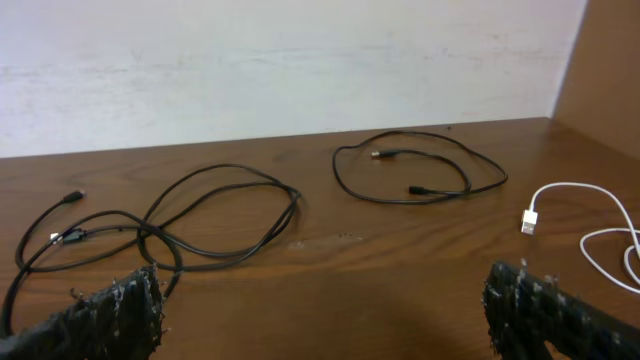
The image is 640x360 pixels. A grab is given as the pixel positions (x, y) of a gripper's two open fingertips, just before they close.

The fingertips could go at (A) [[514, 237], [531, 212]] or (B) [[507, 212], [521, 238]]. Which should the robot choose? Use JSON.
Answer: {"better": "A", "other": "slips"}

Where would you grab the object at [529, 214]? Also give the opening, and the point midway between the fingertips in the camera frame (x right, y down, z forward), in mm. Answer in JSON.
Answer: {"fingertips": [[511, 220], [544, 231]], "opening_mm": 34, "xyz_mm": [239, 54, 366]}

